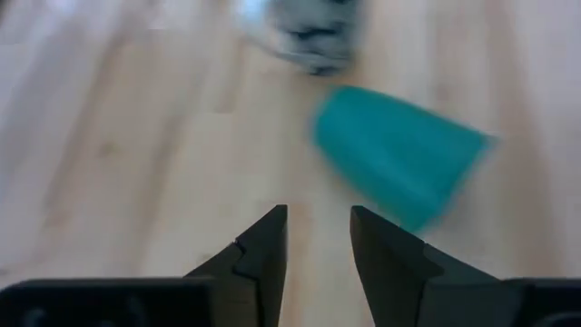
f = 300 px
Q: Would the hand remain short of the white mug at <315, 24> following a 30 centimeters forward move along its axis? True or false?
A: False.
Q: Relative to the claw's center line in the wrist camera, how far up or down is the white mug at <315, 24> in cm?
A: Up by 7.8 centimeters.
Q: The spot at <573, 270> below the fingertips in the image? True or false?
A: True.
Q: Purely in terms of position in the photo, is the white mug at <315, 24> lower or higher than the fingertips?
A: Higher.
